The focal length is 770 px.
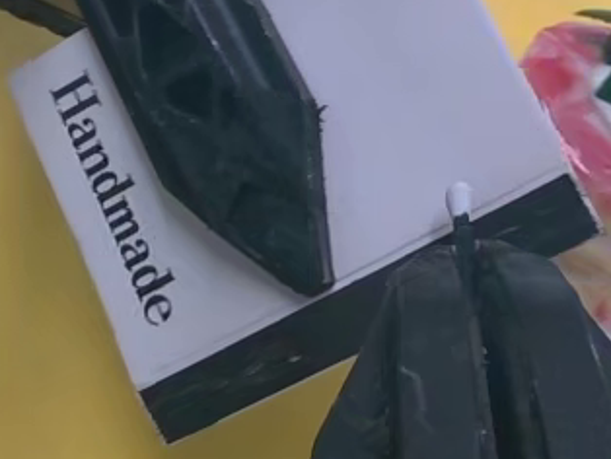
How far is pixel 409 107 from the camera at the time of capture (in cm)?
11.2

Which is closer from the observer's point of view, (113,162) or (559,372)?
(559,372)

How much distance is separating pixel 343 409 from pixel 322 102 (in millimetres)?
59

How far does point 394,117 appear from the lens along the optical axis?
0.11 m

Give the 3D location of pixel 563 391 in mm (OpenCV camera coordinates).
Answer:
(23, 15, 66)

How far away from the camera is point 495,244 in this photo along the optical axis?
0.10 meters

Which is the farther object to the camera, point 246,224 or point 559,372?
point 246,224

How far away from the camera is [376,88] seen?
11.4cm

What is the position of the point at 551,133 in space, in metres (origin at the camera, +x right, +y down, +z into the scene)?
(0.036, -0.014, 0.105)

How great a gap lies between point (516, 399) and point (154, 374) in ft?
0.24

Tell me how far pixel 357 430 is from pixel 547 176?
5.4cm

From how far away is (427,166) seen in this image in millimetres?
111

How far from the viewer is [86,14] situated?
121mm

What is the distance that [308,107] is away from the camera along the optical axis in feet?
0.38

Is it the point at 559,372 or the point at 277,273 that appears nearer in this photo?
the point at 559,372

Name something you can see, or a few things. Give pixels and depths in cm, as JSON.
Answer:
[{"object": "short dark match", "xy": [462, 214], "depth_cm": 10.6}]

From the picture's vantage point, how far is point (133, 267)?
0.13 meters
